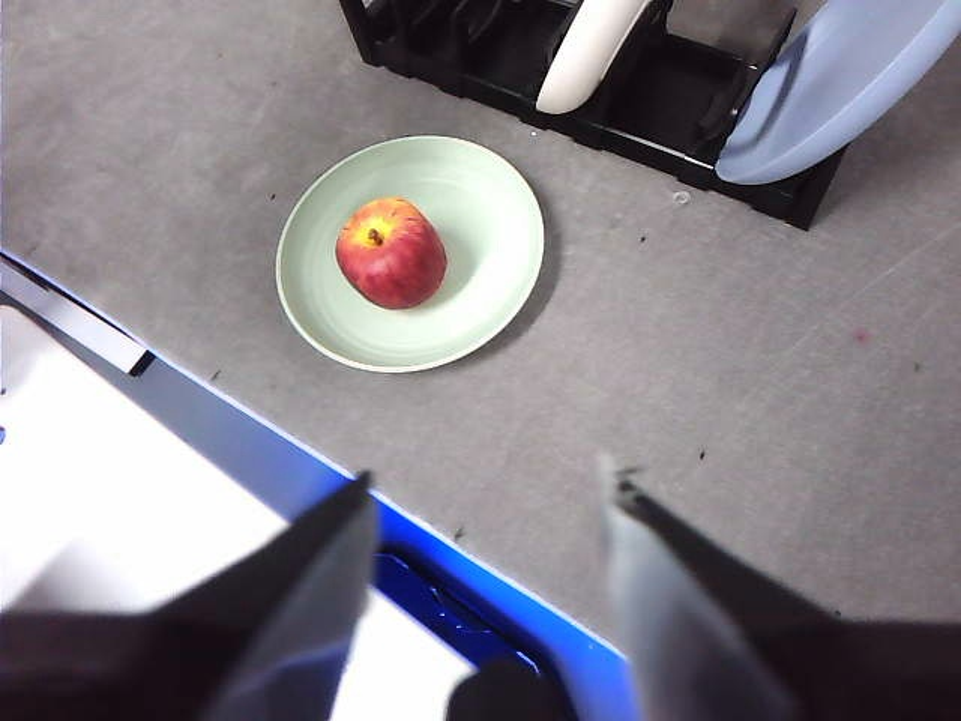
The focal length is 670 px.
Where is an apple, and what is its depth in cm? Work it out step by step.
Position in the image: (392, 256)
Edge pixels: (352, 214), (431, 293)
Apparent span = √((431 − 352)² + (293 − 214)²) = 112 px
Actual span ≈ 7.5 cm
Distance from the camera = focal length × actual span ÷ apparent span = 670 × 7.5 ÷ 112 = 44.9 cm
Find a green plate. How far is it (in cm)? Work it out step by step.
Position in the image: (482, 209)
Edge pixels: (278, 254), (541, 254)
Apparent span = 541 − 278 = 263 px
Actual span ≈ 19.4 cm
Distance from the camera = focal length × actual span ÷ apparent span = 670 × 19.4 ÷ 263 = 49.4 cm
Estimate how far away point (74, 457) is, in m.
0.485
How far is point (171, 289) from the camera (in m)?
0.533
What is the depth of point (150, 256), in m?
0.549
